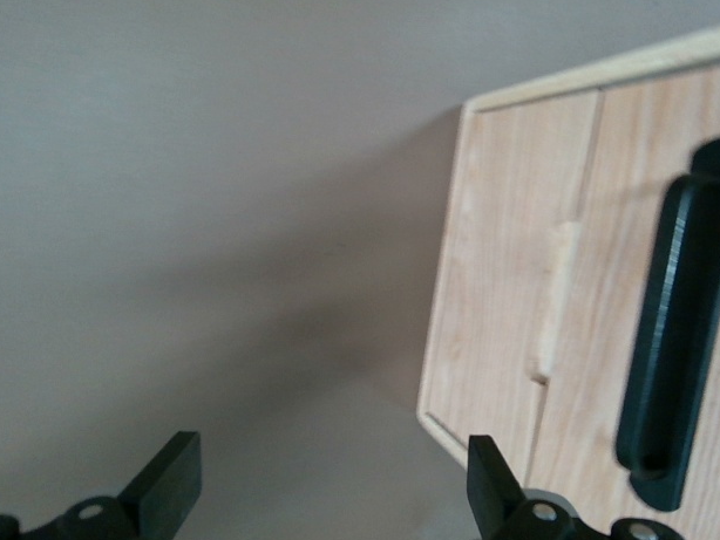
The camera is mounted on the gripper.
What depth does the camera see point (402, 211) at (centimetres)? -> 44.5 centimetres or so.
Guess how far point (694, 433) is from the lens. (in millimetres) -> That's 237 millimetres.
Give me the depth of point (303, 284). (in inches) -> Somewhere near 16.6 inches.
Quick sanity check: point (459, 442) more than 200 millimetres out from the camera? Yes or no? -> yes
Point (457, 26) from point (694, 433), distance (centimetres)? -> Estimated: 37.9 centimetres.
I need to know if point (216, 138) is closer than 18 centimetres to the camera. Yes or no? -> no
